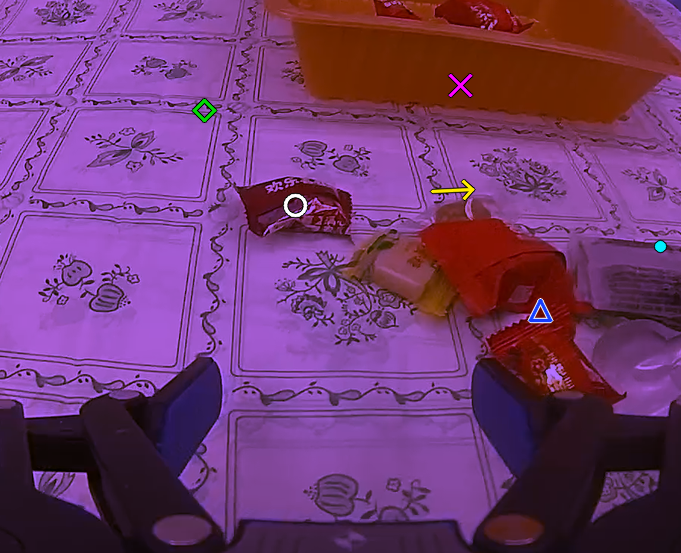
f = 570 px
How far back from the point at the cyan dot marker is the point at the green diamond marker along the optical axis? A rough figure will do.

60 mm

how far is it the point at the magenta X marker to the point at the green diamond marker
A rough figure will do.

147 mm

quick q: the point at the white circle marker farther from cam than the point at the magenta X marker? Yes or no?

No

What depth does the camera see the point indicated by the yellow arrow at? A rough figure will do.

277 mm

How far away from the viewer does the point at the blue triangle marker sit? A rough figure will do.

210 mm

